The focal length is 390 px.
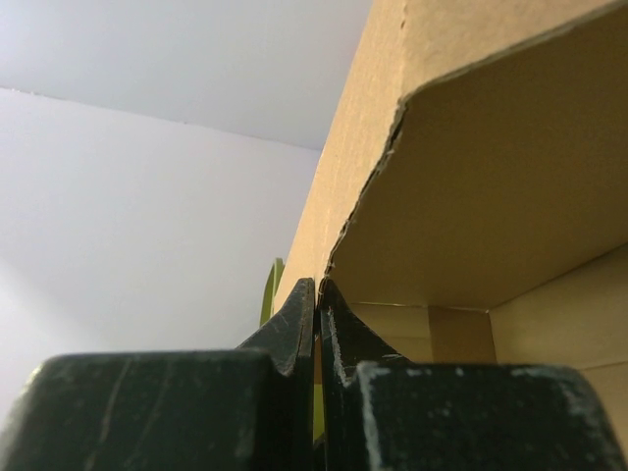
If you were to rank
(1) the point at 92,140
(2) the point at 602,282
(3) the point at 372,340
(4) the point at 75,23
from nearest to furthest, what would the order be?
(3) the point at 372,340
(2) the point at 602,282
(4) the point at 75,23
(1) the point at 92,140

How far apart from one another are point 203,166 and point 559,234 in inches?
29.65

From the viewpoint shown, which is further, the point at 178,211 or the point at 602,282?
the point at 178,211

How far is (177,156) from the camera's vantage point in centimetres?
81.2

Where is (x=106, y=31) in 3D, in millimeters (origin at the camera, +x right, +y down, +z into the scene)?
(-342, -333, 605)

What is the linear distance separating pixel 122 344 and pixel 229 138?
0.469 m

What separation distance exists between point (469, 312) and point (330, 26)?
463 mm

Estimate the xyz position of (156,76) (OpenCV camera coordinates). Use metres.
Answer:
(-0.300, -0.300, 0.694)

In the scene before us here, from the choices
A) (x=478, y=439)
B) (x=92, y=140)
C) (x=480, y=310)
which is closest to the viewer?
(x=478, y=439)

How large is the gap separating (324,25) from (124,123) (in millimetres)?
491

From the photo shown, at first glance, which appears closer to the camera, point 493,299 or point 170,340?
point 493,299

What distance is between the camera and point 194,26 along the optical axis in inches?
22.90

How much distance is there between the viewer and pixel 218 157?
831mm

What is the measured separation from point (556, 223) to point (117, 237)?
766mm

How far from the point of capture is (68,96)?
77.4cm

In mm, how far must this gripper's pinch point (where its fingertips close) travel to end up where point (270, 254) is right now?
662

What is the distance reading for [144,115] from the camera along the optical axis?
0.814 m

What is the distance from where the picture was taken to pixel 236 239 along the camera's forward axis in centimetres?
79.6

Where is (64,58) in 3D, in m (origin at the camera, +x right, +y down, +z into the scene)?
(-0.453, -0.322, 0.670)

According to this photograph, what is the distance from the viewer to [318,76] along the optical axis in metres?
0.660

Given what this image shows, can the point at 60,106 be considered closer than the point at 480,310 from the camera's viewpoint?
No

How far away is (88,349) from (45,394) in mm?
786

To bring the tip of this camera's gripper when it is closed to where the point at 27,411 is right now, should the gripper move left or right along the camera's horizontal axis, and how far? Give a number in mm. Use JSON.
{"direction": "left", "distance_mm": 22}

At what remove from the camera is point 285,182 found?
851 millimetres

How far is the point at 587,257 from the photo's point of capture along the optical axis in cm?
21.6

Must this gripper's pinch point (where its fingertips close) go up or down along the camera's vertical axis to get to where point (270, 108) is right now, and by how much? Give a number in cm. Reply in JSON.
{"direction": "up", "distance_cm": 27.9}

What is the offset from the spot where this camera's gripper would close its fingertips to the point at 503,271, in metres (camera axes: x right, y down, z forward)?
(0.107, -0.001, 0.072)
